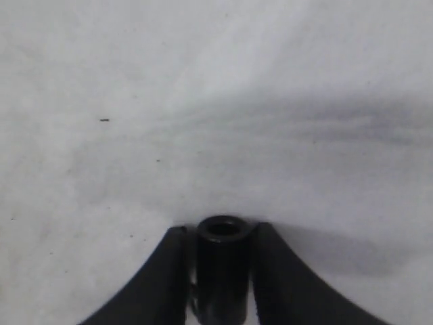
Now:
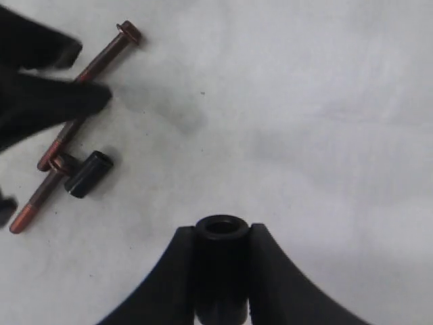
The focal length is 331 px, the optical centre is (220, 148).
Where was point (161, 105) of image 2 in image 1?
[30, 155]
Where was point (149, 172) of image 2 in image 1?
[41, 283]
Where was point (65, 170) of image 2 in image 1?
out of view
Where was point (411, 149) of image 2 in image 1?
out of view
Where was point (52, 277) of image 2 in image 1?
out of view
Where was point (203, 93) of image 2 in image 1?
[117, 121]
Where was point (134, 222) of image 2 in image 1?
out of view
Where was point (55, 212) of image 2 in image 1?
out of view
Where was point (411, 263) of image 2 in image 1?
out of view
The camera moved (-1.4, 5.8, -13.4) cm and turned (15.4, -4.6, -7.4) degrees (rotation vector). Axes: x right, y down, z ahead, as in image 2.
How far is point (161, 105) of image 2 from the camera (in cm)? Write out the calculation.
Match in image 1: (30, 155)
Lens distortion: small
Corrected for the turn = (30, 155) rotated by (-15.4, 4.6, 7.4) degrees = (53, 221)
Parallax in y = 221 - 105 = 116 px
Pixels from centre = 221 - 148 = 73 px
Depth = (focal length * move down - pixels from centre * move ahead) / parallax = (331 * 5.8 - 73 * (-13.4)) / 116 = (1919.8 - (-978.2)) / 116 = 2898 / 116 = 25.0 cm
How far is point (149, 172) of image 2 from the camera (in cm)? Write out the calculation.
Match in image 1: (41, 283)
Lens distortion: small
Corrected for the turn = (41, 283) rotated by (-15.4, 4.6, 7.4) degrees = (27, 366)
Parallax in y = 366 - 172 = 194 px
Pixels from centre = 366 - 148 = 218 px
Depth = (focal length * move down - pixels from centre * move ahead) / parallax = (331 * 5.8 - 218 * (-13.4)) / 194 = (1919.8 - (-2921.2)) / 194 = 4841 / 194 = 25.0 cm
